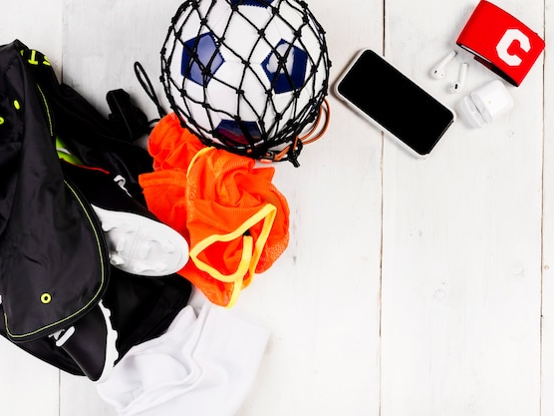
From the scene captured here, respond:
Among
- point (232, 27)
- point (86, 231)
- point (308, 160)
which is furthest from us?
point (308, 160)

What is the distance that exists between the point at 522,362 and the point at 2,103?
793mm

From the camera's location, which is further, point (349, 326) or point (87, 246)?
point (349, 326)

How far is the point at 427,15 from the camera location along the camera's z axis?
2.55ft

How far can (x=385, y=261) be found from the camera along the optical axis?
81cm

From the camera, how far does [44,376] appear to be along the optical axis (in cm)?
87

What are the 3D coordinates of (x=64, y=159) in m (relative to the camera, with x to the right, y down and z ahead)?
(-0.30, -0.07, 0.78)

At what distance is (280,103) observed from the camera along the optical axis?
59 centimetres

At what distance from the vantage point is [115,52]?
2.66 feet

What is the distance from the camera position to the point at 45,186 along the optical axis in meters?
0.65

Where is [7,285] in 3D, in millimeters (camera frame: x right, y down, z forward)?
(-318, 92, 661)

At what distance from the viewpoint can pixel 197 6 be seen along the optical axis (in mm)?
590

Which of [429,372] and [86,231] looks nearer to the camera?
[86,231]

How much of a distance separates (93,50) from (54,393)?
1.73 ft

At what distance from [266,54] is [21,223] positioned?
1.14 feet

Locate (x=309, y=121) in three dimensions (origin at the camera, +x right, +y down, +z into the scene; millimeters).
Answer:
(38, -102, 657)

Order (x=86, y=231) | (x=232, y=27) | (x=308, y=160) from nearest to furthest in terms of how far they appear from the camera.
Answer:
(x=232, y=27)
(x=86, y=231)
(x=308, y=160)

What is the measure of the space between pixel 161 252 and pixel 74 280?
107 millimetres

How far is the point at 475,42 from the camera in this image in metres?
0.74

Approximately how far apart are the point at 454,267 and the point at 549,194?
0.56ft

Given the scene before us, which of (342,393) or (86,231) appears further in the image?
(342,393)

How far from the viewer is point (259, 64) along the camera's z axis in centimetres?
57

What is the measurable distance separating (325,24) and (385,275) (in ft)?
1.21
